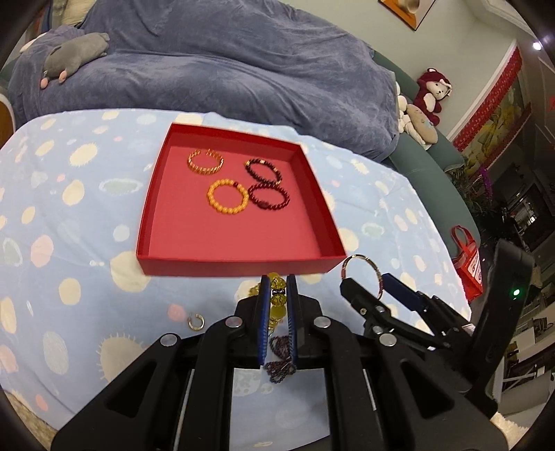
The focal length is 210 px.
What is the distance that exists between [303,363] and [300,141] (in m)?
0.486

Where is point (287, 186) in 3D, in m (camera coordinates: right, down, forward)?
(0.016, -0.069, 0.370)

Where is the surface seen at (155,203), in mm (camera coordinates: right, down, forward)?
(-161, -29, 246)

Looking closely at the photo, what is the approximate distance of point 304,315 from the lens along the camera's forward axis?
0.284 feet

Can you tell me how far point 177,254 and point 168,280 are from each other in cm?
3.4

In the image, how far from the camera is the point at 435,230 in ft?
1.766

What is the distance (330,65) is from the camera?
1.017m

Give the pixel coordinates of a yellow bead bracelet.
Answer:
(278, 295)

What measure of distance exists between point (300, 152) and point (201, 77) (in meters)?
0.648

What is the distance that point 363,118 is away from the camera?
1025 millimetres

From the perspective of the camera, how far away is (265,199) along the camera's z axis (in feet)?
1.090

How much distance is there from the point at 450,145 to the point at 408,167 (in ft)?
3.317

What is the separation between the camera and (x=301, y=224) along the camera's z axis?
32.8 centimetres

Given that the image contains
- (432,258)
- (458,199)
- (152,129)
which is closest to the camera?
(152,129)

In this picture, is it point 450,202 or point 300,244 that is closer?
point 300,244

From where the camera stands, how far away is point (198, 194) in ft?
0.947

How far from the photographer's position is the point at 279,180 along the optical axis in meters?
0.363

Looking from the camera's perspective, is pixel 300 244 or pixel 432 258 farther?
pixel 432 258
